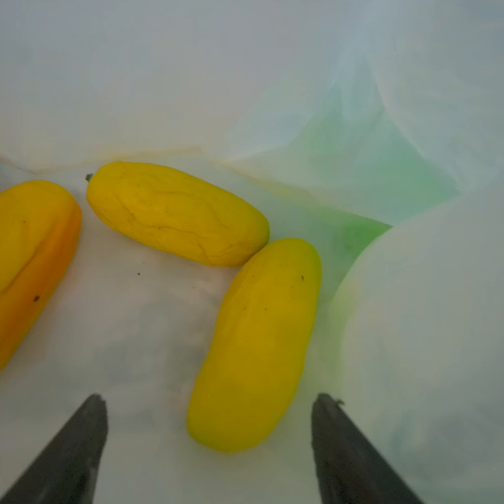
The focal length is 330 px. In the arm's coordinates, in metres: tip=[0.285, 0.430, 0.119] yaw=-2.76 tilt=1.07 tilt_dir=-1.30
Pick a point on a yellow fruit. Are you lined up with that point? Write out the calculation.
Yellow fruit: pixel (258, 341)
Going straight down, the gripper lands at: (169, 433)
Offset right in the image ~ 0.042 m
Offset up in the image ~ 0.038 m
Image right, in the arm's axes = (cos(yaw), sin(yaw)) = (cos(-2.76), sin(-2.76)) = (-0.928, -0.372)
Image up, in the arm's axes = (-sin(yaw), cos(yaw)) = (0.372, -0.928)
Move = offset right * image right + offset up * image up = 0.042 * (-0.928, -0.372) + 0.038 * (0.372, -0.928) = (-0.025, -0.051) m
New position = tip + move = (0.285, 0.430) + (-0.025, -0.051) = (0.260, 0.379) m
Distance to move = sqrt((-0.025)**2 + (-0.051)**2) = 0.057 m
Lined up (within 0.02 m)? 0.057 >= 0.02, so no
